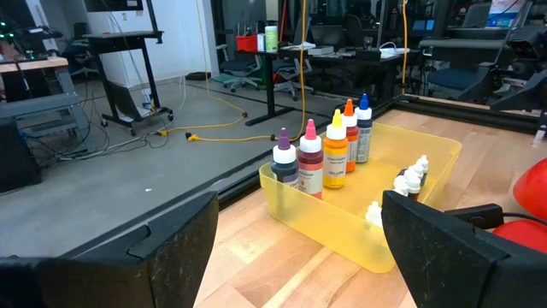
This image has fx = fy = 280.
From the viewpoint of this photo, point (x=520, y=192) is 0.3 meters away.
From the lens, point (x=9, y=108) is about 2.2 meters away.
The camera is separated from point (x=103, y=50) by 2.6 meters.
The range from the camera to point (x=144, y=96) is 3.3 meters.
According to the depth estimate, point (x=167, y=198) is 1.9 meters from the camera.
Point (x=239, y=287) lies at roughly 0.3 meters from the camera.
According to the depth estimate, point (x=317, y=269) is 0.3 meters from the camera.
